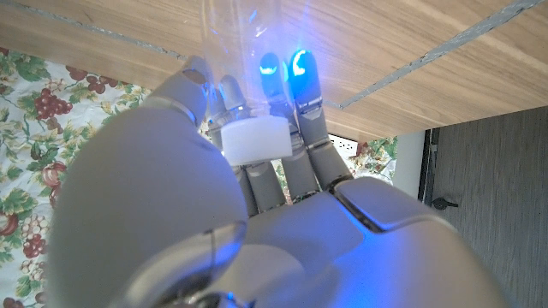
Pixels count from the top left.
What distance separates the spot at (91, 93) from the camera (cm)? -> Roughly 56.6 centimetres.
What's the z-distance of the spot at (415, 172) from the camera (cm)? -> Estimated at 183.0 centimetres.
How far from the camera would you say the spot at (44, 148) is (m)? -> Its depth is about 0.537 metres.
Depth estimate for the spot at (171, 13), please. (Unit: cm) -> Its depth is about 26.7 centimetres.
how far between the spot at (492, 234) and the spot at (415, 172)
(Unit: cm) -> About 69.1 centimetres apart.
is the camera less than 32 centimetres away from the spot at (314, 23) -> yes
